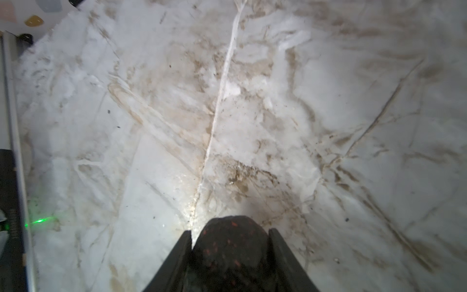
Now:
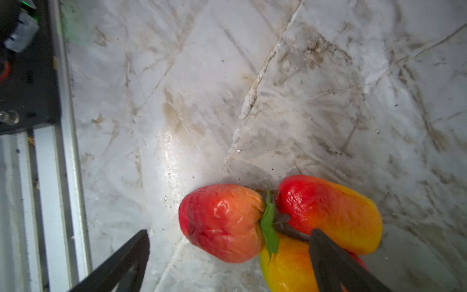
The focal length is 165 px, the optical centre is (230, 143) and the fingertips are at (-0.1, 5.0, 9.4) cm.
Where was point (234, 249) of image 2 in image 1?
out of view
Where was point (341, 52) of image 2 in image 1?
[263, 173]
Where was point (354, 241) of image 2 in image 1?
out of view
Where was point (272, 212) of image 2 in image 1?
out of view
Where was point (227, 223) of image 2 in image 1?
out of view
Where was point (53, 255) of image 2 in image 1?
out of view
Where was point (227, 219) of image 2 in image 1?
out of view
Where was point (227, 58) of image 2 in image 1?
[157, 213]
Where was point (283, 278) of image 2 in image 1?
out of view
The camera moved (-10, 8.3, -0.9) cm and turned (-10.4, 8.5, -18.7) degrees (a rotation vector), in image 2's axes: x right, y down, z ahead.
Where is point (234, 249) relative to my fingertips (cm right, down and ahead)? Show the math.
Same point in image 1: out of view, so can't triangulate
Depth: about 10.5 cm
Right of the camera: about 0.3 cm
Down from the camera: about 6.3 cm
Offset = (right, down, depth) - fingertips = (0.3, 6.3, 10.5) - (-0.1, 5.0, 9.4) = (0.4, 1.3, 1.1) cm
Between the fingers? maybe
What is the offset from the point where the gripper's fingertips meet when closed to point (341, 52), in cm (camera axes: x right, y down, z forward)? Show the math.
Same point in image 1: (263, 173)
Lens distortion: small
Without the rotation = (263, 173) rotated by (10.4, -8.5, 18.7) degrees = (232, 148)
Shift in x = 232 - 341 = -109 px
Pixels from centre = 232 - 230 = 2 px
Depth = (focal length * move right - pixels from centre * move ahead) / shift = (165 * (-10) - 2 * (-0.9)) / (-109) = (-1650 - (-1.8)) / (-109) = -1648.2 / (-109) = 15.1 cm
Right of the camera: about 10.2 cm
Down from the camera: about -7.9 cm
Offset = (right, down, depth) - fingertips = (10.2, -7.9, 15.1) - (-0.1, 5.0, 9.4) = (10.3, -12.9, 5.7) cm
Between the fingers? no
